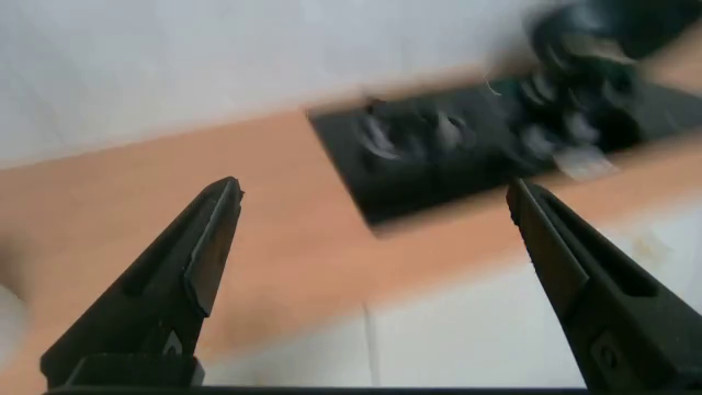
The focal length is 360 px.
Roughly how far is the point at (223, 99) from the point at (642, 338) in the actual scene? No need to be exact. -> 843 mm
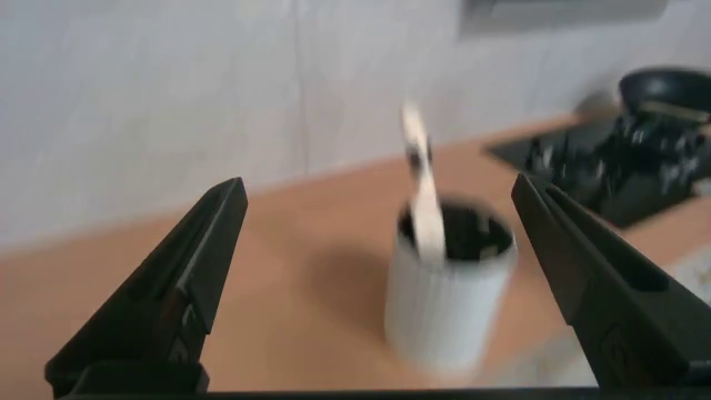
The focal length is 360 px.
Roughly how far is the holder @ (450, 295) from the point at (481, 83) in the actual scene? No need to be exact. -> 575 mm
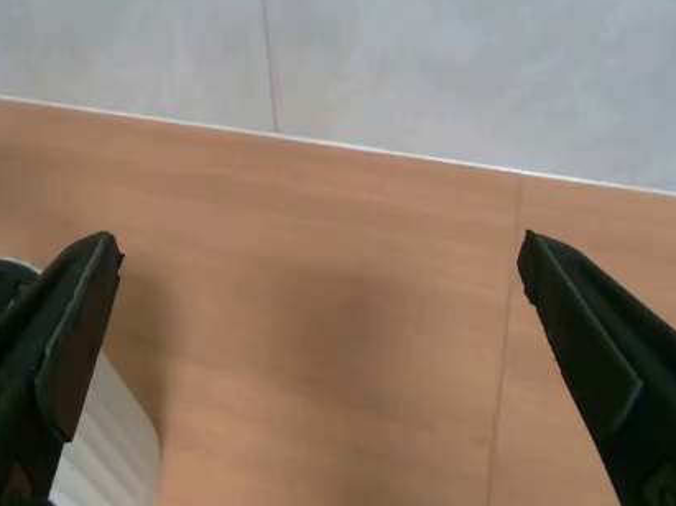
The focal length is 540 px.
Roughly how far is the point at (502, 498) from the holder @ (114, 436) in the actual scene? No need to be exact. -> 278 mm
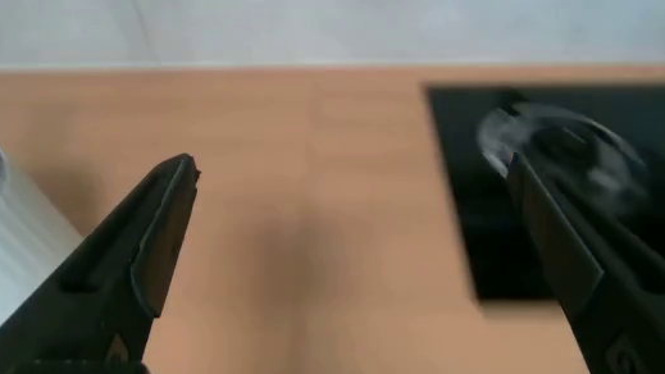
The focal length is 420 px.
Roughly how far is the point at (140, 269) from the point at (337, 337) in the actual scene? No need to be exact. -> 392 mm
